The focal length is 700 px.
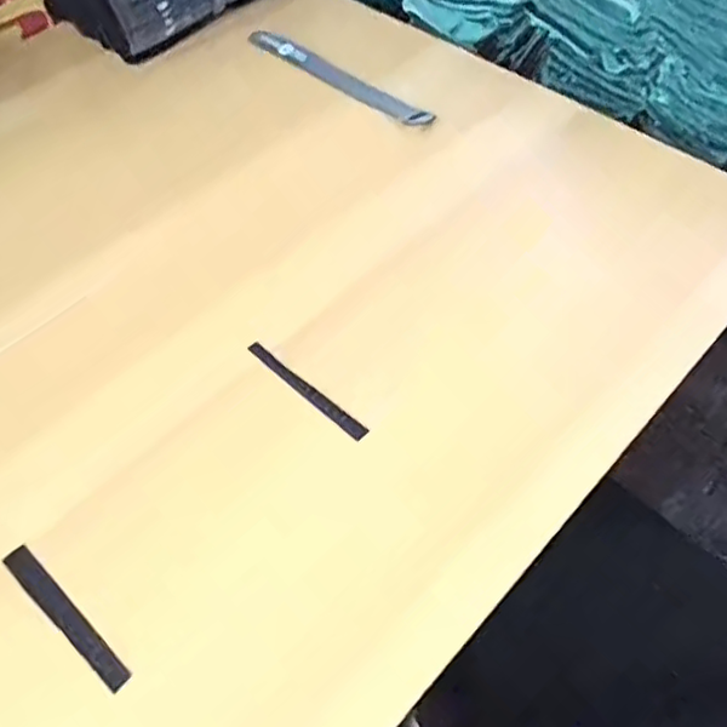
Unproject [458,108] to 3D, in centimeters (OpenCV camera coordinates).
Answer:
(7.6, -20.5, 56.3)

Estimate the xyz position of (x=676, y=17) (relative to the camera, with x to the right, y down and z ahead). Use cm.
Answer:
(23.6, -26.0, 52.8)

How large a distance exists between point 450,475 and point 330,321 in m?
0.182

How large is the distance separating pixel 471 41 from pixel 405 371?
0.304m

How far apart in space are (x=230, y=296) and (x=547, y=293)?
0.971 feet

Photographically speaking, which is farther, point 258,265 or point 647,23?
point 258,265

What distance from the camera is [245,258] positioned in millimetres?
668

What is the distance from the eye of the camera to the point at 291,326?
0.676m

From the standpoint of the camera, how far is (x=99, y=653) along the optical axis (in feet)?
1.024

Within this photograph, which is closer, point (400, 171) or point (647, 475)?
point (400, 171)

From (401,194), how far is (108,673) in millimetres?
440

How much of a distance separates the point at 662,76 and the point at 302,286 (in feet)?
1.163

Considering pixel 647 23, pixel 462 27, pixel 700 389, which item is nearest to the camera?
pixel 647 23

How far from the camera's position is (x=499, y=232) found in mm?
580

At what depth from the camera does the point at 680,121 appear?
1.904 feet

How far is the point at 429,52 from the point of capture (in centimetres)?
57.2

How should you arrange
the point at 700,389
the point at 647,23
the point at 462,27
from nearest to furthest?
the point at 647,23, the point at 462,27, the point at 700,389

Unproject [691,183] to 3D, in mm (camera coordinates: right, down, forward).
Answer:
(228, -125, 489)

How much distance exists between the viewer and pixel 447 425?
64.2cm

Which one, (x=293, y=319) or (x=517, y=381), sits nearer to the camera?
(x=517, y=381)

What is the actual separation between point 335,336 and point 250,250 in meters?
0.114

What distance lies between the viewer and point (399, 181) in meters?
0.608

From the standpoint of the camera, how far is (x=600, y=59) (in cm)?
60.2
